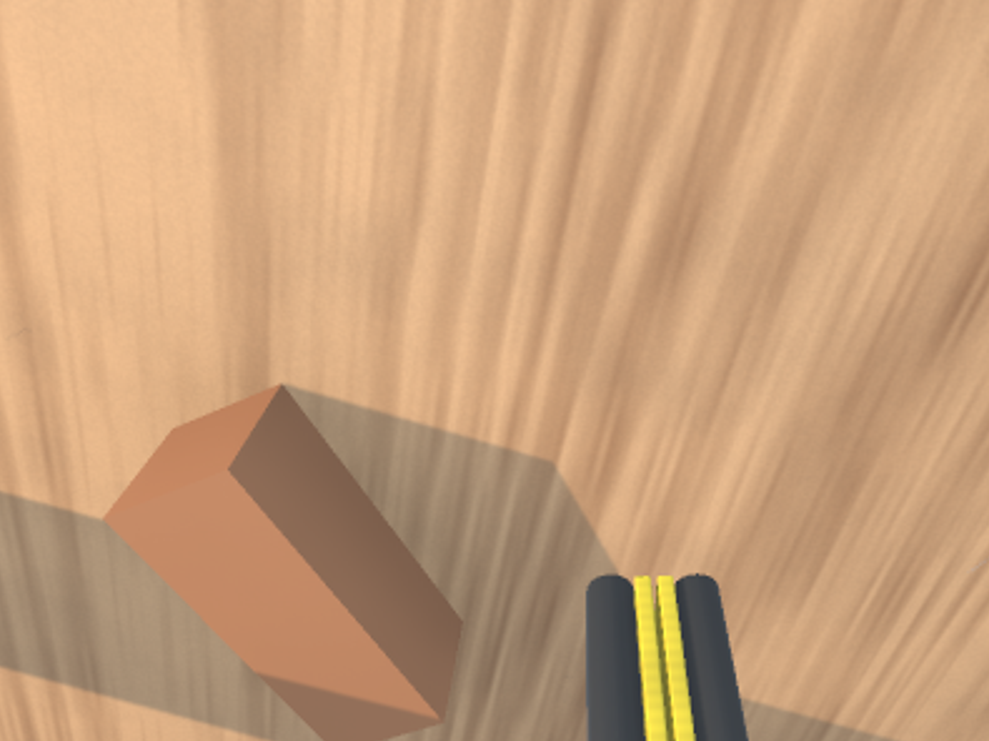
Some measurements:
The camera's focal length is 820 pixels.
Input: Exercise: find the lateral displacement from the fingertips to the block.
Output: Left by 0.061m.
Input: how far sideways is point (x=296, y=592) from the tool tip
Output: Left by 0.061m.
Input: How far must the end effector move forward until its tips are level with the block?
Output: 0.030m.
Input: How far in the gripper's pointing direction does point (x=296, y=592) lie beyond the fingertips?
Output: 0.030m.
